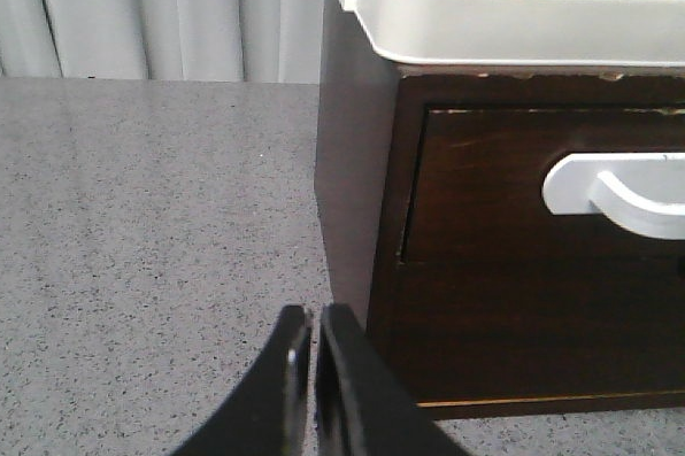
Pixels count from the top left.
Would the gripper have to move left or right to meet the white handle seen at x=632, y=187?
I'm going with right.
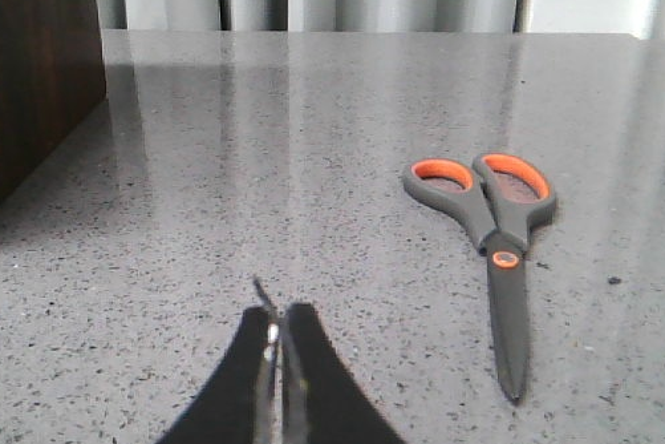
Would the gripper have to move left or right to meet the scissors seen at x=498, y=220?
I'm going with right.
